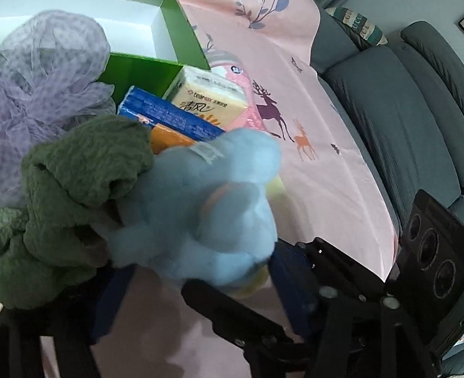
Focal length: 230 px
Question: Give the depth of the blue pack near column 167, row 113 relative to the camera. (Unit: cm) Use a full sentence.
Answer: Measured from the camera, the blue pack near column 167, row 113 is 12.4 cm away.

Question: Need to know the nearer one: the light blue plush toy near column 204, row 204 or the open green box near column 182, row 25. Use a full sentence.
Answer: Between the light blue plush toy near column 204, row 204 and the open green box near column 182, row 25, the one more in the foreground is the light blue plush toy.

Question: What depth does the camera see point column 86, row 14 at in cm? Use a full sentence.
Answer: The depth of point column 86, row 14 is 18.6 cm.

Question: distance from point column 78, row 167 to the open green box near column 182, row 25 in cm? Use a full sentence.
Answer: As the crow flies, point column 78, row 167 to the open green box near column 182, row 25 is 19.3 cm.

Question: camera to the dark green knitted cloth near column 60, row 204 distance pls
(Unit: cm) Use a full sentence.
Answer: From where the picture was taken, the dark green knitted cloth near column 60, row 204 is about 5.3 cm away.

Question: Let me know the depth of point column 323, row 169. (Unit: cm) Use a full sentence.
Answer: Measured from the camera, point column 323, row 169 is 32.9 cm away.

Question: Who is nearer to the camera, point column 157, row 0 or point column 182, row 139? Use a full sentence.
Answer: Looking at point column 157, row 0 and point column 182, row 139, what sits nearer the lens is point column 182, row 139.

